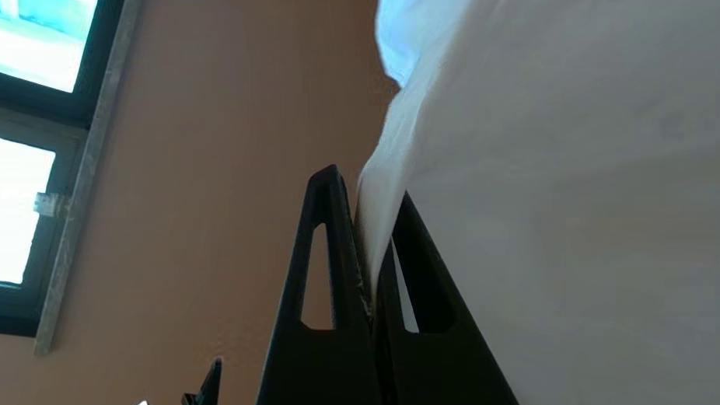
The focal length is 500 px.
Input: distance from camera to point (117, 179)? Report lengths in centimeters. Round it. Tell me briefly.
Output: Point (117, 179) sits 134 centimeters from the camera.
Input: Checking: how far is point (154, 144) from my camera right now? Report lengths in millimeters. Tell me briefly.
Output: Point (154, 144) has a depth from the camera of 1390 millimeters.
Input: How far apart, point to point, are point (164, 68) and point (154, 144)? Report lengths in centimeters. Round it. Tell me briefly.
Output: As the crow flies, point (164, 68) to point (154, 144) is 23 centimeters.
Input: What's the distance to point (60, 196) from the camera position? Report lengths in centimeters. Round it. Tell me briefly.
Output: The range from the camera to point (60, 196) is 130 centimeters.
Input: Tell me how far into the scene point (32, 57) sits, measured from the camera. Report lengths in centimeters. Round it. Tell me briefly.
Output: Relative to the camera, point (32, 57) sits at a depth of 128 centimeters.
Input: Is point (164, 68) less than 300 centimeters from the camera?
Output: Yes.
